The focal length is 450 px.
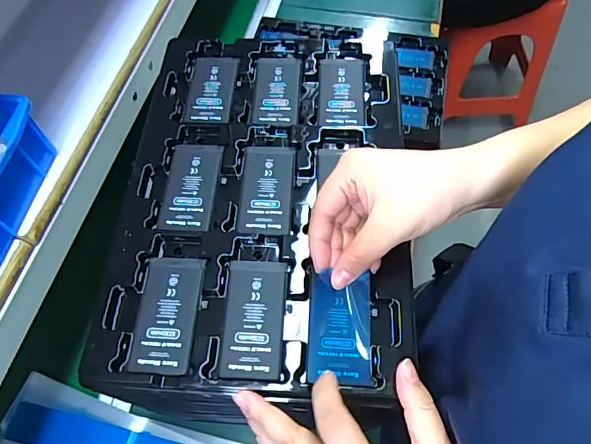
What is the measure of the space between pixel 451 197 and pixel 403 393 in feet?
0.420

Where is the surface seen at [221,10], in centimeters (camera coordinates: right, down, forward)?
(-17.3, -48.9, 103.5)

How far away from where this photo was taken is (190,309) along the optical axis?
326 millimetres

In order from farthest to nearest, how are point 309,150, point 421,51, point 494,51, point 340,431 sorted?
1. point 494,51
2. point 421,51
3. point 309,150
4. point 340,431

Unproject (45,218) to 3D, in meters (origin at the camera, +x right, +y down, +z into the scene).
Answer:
(-0.216, -0.003, 0.385)

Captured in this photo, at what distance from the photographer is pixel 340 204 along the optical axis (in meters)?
0.302

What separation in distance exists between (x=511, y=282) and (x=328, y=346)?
5.57 inches

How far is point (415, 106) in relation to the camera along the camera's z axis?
0.694 m

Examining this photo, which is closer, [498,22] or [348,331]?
[348,331]

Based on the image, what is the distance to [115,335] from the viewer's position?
0.315m

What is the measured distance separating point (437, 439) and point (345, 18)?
743mm

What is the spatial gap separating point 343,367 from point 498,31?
119.1cm

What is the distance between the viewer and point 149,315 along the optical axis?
1.062ft

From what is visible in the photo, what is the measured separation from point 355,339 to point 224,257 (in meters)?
0.114

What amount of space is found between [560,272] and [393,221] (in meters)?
0.113

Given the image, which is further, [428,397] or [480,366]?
[428,397]

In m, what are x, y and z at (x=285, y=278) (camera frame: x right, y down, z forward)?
(-0.007, 0.043, 0.337)

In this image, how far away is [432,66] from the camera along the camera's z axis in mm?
731

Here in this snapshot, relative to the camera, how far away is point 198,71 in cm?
43.9

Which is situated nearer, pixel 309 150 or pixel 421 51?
pixel 309 150

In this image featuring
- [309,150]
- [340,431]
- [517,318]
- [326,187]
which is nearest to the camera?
[517,318]

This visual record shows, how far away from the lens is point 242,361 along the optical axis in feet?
1.014

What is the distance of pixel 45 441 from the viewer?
498 mm
